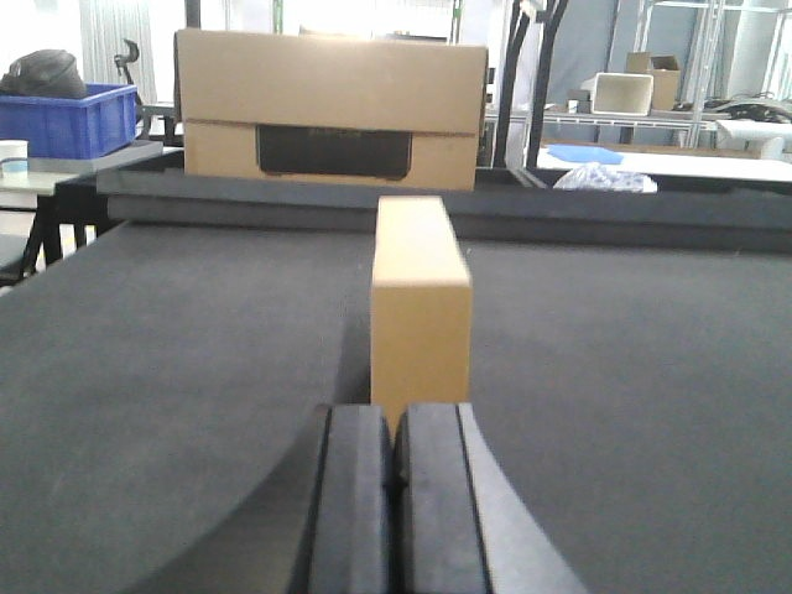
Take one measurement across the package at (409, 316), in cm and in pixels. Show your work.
Real span ≈ 5.4 cm
Edges: (370, 316), (470, 316)
Span in pixels = 470 - 370 = 100 px
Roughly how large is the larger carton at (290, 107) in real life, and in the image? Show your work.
Real span ≈ 48.9 cm
Edges: (177, 101), (482, 119)
Span in pixels = sqrt((482 - 177)^2 + (119 - 101)^2) = 306 px
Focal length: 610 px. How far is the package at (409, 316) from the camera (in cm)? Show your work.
Depth = focal length * real span / span in pixels = 610 * 5.4 / 100 = 32.9 cm
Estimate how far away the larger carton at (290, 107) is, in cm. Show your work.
Depth = focal length * real span / span in pixels = 610 * 48.9 / 306 = 97.5 cm
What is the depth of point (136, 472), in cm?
40.3
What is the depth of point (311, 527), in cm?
8.5
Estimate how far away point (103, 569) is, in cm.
32.5
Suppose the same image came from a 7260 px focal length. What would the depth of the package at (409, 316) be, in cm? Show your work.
Depth = focal length * real span / span in pixels = 7260 * 5.4 / 100 = 392.0 cm
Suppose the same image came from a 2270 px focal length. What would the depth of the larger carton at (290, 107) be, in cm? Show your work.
Depth = focal length * real span / span in pixels = 2270 * 48.9 / 306 = 362.8 cm
